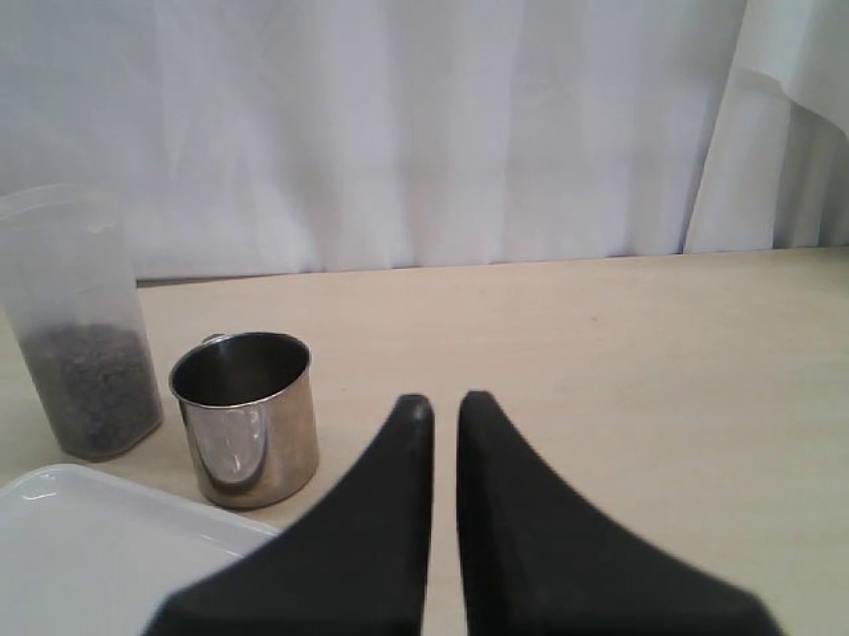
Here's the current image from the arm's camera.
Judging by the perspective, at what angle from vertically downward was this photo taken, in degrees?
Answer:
62
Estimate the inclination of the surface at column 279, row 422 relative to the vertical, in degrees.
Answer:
6
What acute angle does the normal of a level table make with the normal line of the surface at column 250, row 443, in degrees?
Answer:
83
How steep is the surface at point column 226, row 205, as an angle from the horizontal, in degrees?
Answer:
90
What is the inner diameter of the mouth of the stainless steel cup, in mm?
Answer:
74
